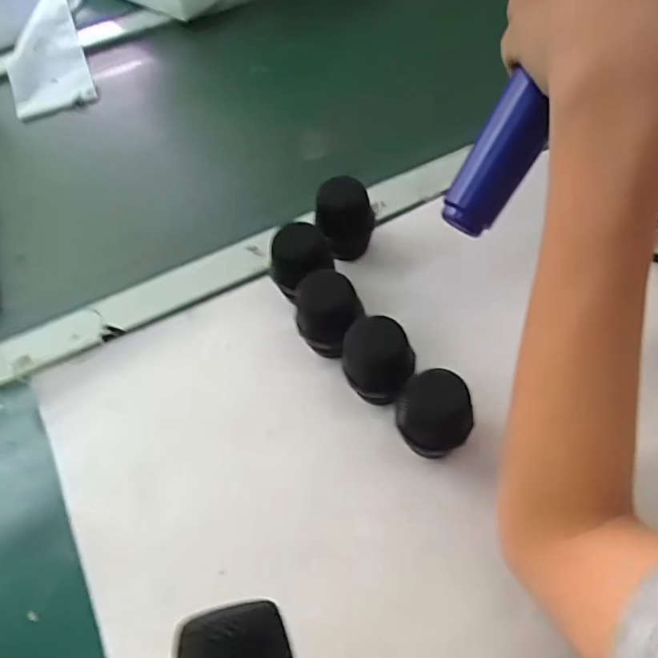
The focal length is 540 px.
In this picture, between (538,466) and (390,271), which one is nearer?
(538,466)

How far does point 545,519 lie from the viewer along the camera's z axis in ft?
0.792

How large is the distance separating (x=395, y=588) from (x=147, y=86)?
684 mm

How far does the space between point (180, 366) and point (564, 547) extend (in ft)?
0.946

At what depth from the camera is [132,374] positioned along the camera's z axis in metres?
0.406

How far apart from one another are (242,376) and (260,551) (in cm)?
12.7

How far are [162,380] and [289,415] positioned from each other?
0.327ft

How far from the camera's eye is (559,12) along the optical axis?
0.781 ft

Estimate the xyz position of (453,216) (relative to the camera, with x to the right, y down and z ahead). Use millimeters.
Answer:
(70, -62, 299)

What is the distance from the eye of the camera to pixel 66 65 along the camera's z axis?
697 millimetres

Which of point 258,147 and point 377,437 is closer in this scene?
point 377,437

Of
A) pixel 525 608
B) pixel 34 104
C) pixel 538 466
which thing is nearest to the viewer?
pixel 538 466

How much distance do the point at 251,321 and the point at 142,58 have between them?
473 mm

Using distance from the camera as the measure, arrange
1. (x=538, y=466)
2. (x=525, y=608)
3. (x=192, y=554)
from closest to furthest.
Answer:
(x=538, y=466), (x=525, y=608), (x=192, y=554)

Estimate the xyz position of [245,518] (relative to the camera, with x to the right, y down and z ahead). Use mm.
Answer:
(-53, 122, 341)

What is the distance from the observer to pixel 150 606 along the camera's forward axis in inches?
12.27

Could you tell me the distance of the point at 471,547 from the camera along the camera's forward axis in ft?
1.028

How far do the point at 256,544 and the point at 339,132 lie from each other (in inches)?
30.56

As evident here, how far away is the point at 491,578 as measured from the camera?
0.303 metres

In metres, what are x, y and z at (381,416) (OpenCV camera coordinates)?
(0.036, 0.060, 0.362)

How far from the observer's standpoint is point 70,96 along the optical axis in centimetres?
64.7

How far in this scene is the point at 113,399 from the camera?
1.305 feet

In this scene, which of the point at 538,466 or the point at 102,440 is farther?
the point at 102,440
